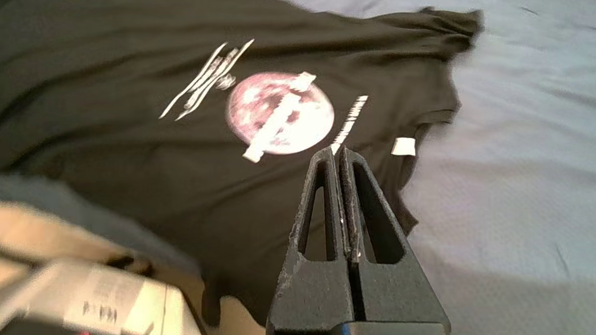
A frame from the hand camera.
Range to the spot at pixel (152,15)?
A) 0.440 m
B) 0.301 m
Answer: A)
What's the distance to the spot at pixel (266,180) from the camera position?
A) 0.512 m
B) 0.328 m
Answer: B)
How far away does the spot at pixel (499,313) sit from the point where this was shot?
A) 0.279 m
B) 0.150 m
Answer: A)
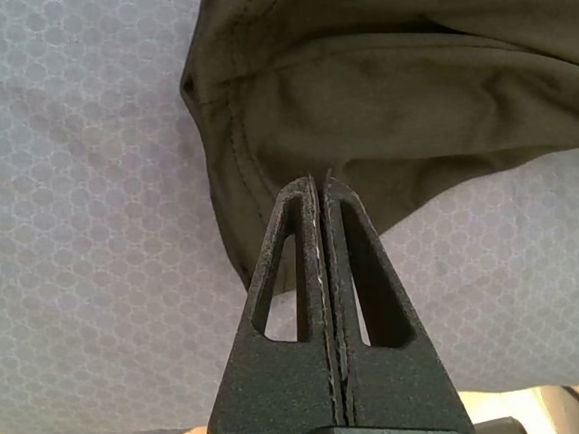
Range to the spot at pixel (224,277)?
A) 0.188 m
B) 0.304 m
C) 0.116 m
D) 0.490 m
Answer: A)
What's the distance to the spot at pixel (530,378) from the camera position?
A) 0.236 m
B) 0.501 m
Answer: A)
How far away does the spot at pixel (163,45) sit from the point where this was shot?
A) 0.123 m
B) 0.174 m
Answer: B)
